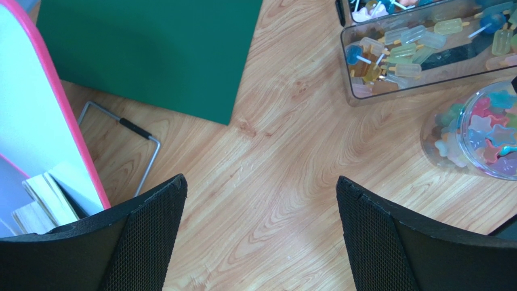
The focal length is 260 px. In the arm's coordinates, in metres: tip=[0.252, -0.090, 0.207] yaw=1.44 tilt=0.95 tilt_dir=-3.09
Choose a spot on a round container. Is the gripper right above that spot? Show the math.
Round container: pixel (469, 129)
Spot straight below the gripper: (299, 170)
Error right in the picture ≈ 0.157 m
Error up in the picture ≈ 0.041 m
Picture right, in the arm's axes = (cos(yaw), sin(yaw)) = (cos(1.44), sin(1.44)) = (0.130, 0.991)
Picture up, in the arm's axes = (-sin(yaw), cos(yaw)) = (-0.991, 0.130)
Move = error right × picture right + error up × picture up = 0.157 × (0.130, 0.991) + 0.041 × (-0.991, 0.130) = (-0.020, 0.161) m
Target = tip + move = (0.252, -0.090) + (-0.020, 0.161) = (0.232, 0.071) m
Distance to move = √((-0.020)² + 0.161²) = 0.162 m
Lined up (within 0.02 m)? 0.162 ≥ 0.02, so no
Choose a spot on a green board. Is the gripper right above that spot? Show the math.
Green board: pixel (156, 51)
Spot straight below the gripper: (299, 170)
Error right in the picture ≈ -0.192 m
Error up in the picture ≈ 0.160 m
Picture right, in the arm's axes = (cos(yaw), sin(yaw)) = (cos(1.44), sin(1.44)) = (0.130, 0.991)
Picture up, in the arm's axes = (-sin(yaw), cos(yaw)) = (-0.991, 0.130)
Move = error right × picture right + error up × picture up = -0.192 × (0.130, 0.991) + 0.160 × (-0.991, 0.130) = (-0.184, -0.169) m
Target = tip + move = (0.252, -0.090) + (-0.184, -0.169) = (0.068, -0.259) m
Distance to move = √((-0.184)² + (-0.169)²) = 0.250 m
Lined up (within 0.02 m)? 0.250 ≥ 0.02, so no
